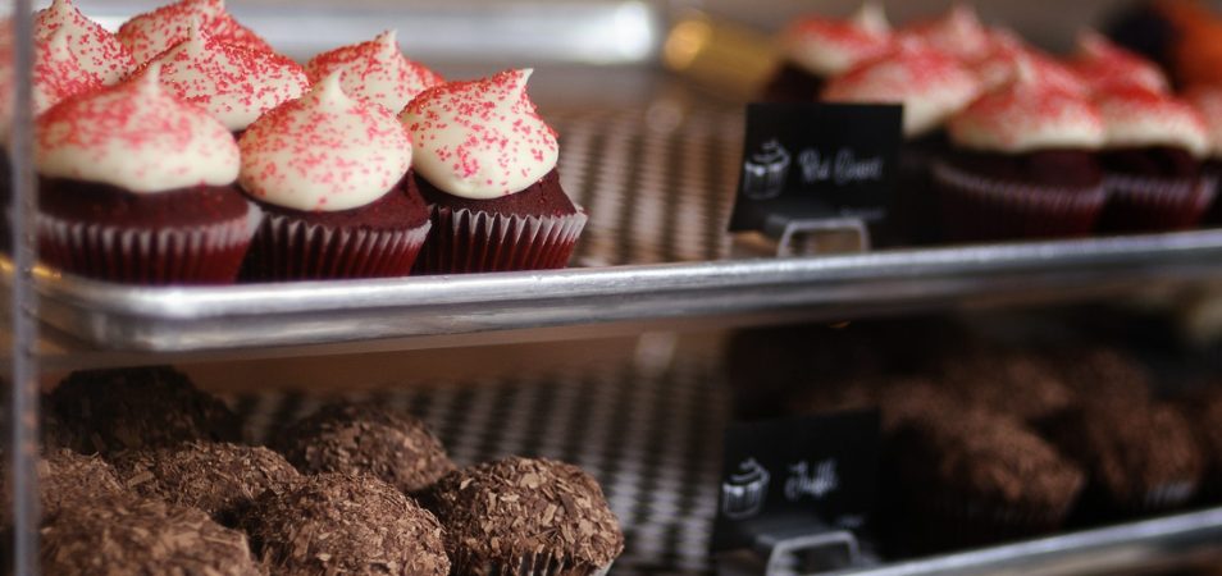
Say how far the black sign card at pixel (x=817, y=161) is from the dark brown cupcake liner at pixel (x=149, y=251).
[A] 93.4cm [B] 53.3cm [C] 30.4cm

C

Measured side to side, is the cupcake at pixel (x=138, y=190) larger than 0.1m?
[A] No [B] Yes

A

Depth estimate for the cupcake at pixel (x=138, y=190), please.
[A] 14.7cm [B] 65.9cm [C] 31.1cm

B

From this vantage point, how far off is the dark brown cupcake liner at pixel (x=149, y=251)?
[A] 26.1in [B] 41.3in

A

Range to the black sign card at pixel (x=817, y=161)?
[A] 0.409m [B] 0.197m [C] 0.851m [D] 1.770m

C

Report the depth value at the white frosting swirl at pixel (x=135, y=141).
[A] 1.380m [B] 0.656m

B

